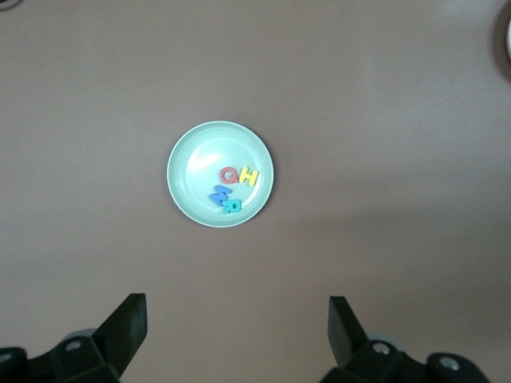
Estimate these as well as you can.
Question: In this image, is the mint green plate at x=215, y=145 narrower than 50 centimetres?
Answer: Yes.

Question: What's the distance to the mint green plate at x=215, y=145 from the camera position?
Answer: 59.6 centimetres.

